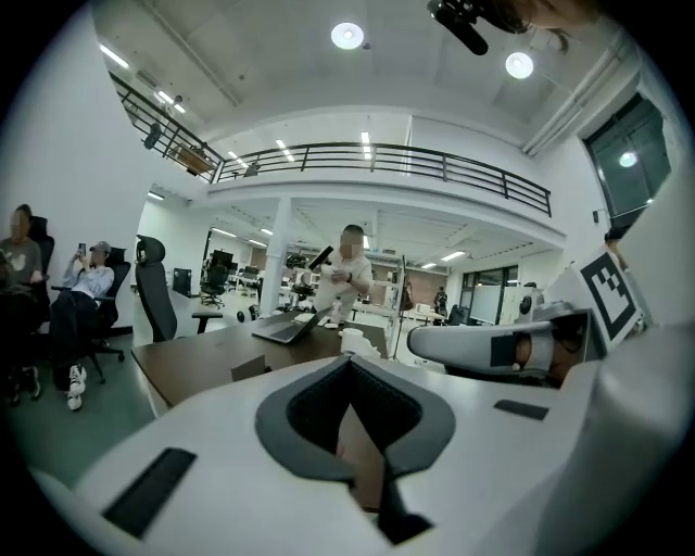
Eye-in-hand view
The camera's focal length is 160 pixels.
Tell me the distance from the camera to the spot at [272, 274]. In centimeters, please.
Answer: The spot at [272, 274] sits about 248 centimetres away.
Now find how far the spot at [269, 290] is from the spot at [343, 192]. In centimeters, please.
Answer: Roughly 192 centimetres in a straight line.
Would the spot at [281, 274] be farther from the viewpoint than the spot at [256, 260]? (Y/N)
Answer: N
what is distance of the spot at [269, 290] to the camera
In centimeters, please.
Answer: Its depth is about 246 centimetres.
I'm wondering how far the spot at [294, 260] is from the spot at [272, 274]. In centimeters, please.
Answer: Somewhere around 43 centimetres.
